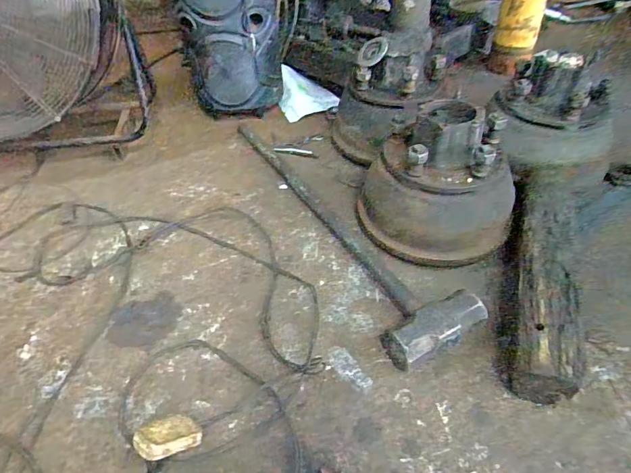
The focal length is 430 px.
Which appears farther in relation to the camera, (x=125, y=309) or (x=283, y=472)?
(x=125, y=309)

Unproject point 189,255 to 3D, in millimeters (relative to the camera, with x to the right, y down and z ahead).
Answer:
(-274, 40, 946)

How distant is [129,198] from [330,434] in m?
0.75

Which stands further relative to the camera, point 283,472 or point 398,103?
point 398,103

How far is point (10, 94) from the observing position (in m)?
1.15

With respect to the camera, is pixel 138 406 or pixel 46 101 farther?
pixel 46 101

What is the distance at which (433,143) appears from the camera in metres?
0.82

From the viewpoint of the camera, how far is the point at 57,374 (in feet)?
2.50

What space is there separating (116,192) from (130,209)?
7.4cm

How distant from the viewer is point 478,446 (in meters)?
0.65

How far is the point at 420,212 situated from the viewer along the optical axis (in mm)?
847

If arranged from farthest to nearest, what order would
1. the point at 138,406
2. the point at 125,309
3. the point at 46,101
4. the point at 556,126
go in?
the point at 46,101 → the point at 556,126 → the point at 125,309 → the point at 138,406

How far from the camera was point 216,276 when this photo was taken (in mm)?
892

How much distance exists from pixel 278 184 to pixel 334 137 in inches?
8.67

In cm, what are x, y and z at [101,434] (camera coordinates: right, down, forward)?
(-33.6, 30.9, 68.0)

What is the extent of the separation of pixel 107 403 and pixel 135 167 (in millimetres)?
643

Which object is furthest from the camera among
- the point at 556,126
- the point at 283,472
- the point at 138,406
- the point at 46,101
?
the point at 46,101

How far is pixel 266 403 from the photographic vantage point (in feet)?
2.32

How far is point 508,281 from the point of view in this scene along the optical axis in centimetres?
77.0

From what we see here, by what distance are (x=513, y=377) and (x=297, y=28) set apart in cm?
124.5

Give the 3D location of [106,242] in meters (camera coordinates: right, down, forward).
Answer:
(-0.476, 0.013, 0.989)

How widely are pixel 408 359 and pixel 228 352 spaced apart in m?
0.32

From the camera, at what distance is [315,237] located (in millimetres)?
975
